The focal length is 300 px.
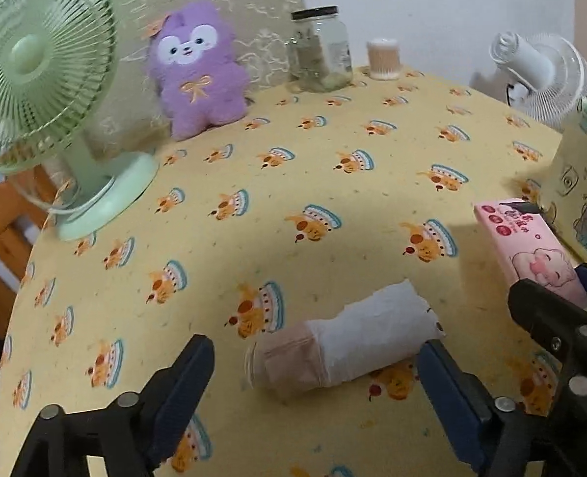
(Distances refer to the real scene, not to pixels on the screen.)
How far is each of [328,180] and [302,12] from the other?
30.2 centimetres

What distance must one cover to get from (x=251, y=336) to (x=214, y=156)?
0.806 feet

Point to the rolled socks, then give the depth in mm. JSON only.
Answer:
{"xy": [344, 345], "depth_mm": 128}

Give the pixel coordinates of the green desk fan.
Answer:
(23,67)

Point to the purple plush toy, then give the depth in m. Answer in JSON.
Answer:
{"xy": [200, 72], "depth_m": 0.361}

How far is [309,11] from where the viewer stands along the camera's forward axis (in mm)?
350

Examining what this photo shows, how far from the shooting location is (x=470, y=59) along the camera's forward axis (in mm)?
581

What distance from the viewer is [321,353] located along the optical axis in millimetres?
127

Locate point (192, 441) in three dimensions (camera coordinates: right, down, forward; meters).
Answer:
(-0.054, 0.101, 0.122)

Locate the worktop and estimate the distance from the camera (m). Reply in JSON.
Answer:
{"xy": [310, 171], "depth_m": 0.269}

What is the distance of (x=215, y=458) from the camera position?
4.50 inches

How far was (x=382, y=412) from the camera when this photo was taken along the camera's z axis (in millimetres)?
116

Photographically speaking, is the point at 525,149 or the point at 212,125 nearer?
the point at 525,149

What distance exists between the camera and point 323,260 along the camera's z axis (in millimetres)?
190

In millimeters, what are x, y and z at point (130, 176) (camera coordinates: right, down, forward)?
(-203, -79, 334)

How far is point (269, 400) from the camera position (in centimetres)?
13.3

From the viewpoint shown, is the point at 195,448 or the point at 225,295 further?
the point at 225,295

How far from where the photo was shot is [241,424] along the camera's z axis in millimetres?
126

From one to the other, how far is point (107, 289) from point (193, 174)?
15.9 centimetres

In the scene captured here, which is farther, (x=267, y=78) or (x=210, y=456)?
(x=267, y=78)

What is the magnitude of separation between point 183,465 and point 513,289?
174 mm

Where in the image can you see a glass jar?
(322, 47)
